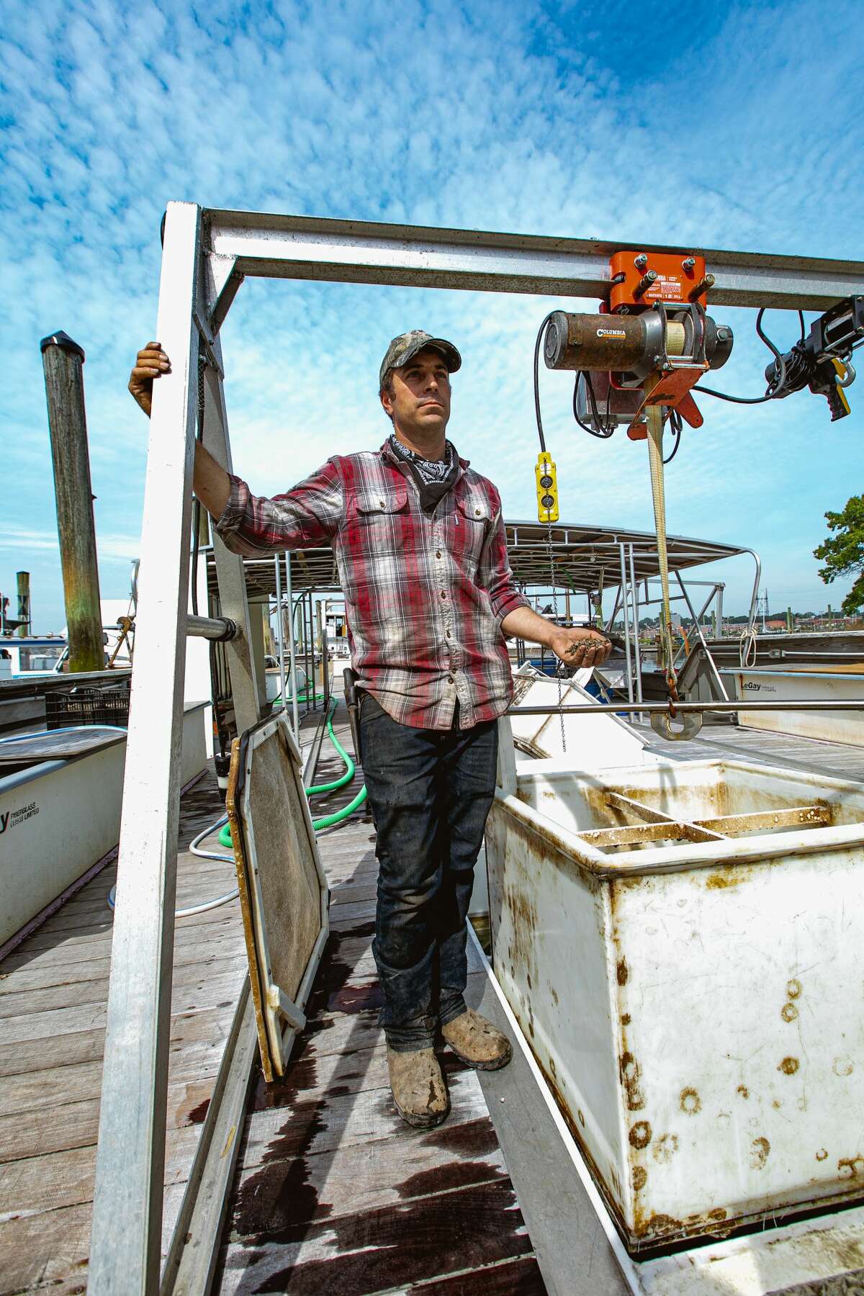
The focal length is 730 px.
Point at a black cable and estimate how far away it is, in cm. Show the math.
Pixel: (538, 380)
Edge pixels: (543, 453), (549, 311)
Apparent size = sqrt((549 - 543)^2 + (453 - 311)^2) = 142 px
Real size: about 31.9 cm
Depth = focal length * real size / apparent size = 730 * 31.9 / 142 = 164.0 cm
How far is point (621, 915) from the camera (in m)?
1.073
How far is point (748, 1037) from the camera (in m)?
1.094
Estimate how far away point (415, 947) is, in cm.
139.3
